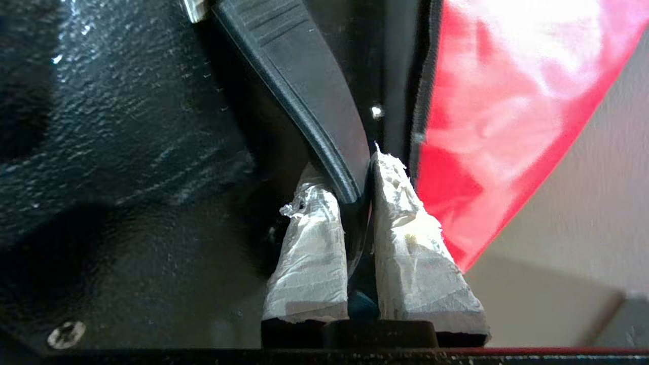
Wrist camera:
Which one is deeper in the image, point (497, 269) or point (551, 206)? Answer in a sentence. Depth comparison of point (551, 206) and point (497, 269): the farther is point (497, 269).
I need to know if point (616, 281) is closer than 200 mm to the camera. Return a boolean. False
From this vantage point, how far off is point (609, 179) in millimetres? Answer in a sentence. The camera is separated from point (609, 179) by 289 mm.
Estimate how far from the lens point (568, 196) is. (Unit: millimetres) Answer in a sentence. Measured from the camera, point (568, 196) is 318 mm away.
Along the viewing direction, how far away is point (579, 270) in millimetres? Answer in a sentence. Looking through the camera, point (579, 270) is about 342 mm away.
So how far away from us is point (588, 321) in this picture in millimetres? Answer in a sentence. Relative to the camera, point (588, 321) sits at a depth of 357 mm.
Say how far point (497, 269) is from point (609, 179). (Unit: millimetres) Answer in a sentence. Going straight from point (497, 269) to point (609, 179) covers 168 mm.
